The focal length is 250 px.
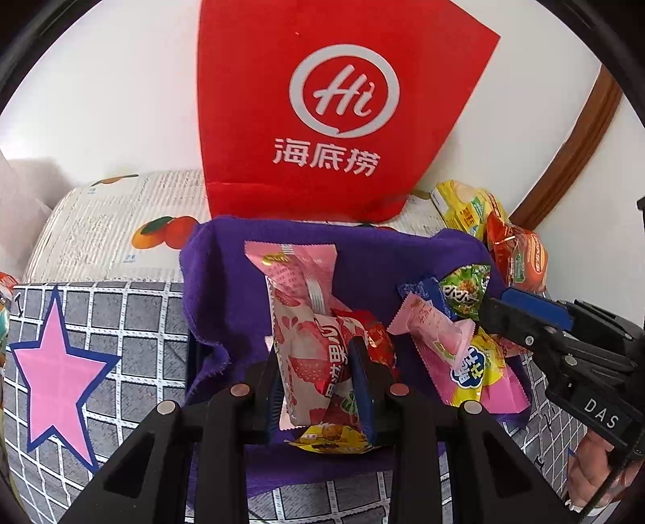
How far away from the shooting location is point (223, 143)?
17.7 cm

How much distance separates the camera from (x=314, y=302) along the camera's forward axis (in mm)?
164

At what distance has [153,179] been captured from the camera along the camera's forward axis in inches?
10.47

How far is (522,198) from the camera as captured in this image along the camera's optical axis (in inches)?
17.81

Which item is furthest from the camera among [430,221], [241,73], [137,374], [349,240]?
[430,221]

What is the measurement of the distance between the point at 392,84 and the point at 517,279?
12.22 inches

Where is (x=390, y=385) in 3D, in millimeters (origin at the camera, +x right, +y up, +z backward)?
(26, -38, -82)

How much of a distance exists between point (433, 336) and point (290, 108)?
215mm

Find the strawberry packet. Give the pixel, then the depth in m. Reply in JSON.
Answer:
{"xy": [306, 347], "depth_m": 0.102}

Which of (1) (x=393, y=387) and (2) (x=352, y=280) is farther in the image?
(2) (x=352, y=280)

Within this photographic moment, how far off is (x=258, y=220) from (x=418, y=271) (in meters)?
0.180

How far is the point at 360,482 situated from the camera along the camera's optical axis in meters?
0.149

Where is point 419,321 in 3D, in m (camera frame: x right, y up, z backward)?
(0.085, -0.035, -0.195)

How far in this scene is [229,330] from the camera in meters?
0.190

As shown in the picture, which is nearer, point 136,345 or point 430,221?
point 136,345

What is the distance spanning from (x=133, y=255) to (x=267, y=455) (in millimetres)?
229

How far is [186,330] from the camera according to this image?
184 millimetres

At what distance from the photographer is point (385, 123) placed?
174 mm
